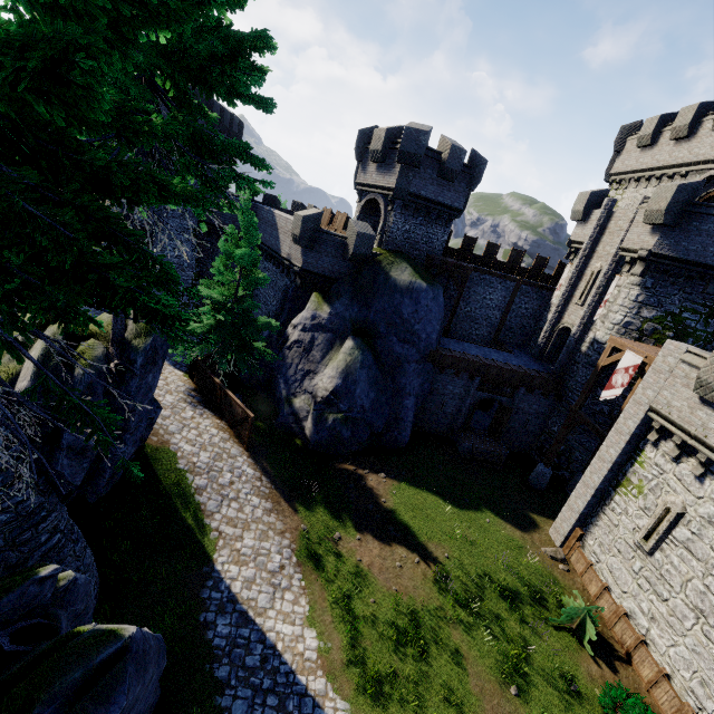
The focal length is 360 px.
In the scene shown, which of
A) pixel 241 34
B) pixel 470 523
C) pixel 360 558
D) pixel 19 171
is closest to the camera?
pixel 19 171

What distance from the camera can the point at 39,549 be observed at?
834 centimetres

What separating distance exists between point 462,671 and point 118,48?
16.9 m

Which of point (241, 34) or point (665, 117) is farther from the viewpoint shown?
point (665, 117)

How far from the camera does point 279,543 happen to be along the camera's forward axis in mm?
13680

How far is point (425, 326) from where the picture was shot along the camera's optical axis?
21.8 meters

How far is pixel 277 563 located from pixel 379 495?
6232mm

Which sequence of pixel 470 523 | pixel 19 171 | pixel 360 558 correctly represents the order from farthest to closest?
pixel 470 523 > pixel 360 558 > pixel 19 171

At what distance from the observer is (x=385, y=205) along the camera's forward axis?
74.3ft

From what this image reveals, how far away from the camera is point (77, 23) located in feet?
11.4

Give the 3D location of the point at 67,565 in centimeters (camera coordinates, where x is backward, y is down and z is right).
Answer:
(-917, 535, -744)

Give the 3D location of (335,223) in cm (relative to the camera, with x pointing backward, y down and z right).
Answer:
(-2644, -987, -161)

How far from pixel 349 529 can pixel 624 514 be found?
456 inches

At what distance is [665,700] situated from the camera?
11.9 m

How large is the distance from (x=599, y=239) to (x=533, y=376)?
9936mm

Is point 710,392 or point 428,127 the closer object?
point 710,392

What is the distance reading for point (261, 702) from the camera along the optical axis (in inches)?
380

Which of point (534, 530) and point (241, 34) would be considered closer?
point (241, 34)

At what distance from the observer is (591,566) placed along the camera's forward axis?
1576 centimetres

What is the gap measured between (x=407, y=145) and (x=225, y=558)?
70.9 feet

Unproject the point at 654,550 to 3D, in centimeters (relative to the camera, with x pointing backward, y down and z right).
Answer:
(-1345, 729, 1120)

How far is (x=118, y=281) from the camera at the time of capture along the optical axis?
313cm

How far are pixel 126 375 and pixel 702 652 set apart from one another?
1904cm
